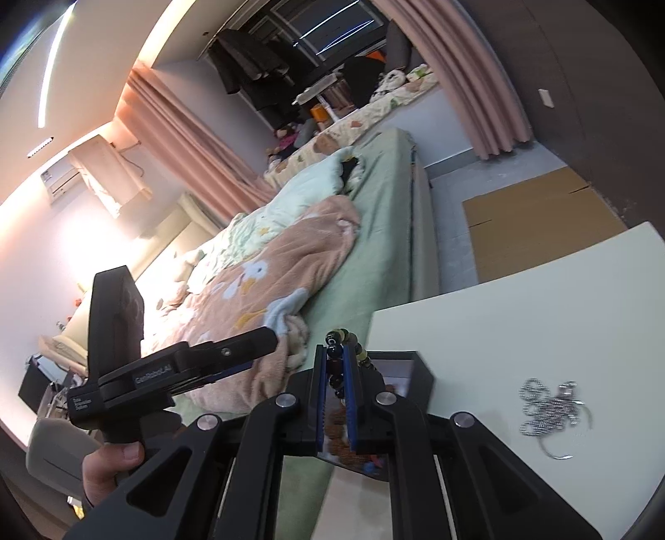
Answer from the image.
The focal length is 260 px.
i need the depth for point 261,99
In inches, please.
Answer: The depth is 63.5 in.
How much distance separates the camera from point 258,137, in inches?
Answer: Depth: 84.6 in.
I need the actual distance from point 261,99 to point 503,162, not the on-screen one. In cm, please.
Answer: Estimated: 183.3 cm.
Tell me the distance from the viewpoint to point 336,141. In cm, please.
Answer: 155.9 cm, roughly.
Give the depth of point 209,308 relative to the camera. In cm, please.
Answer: About 68.4 cm.
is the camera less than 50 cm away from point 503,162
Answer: No.
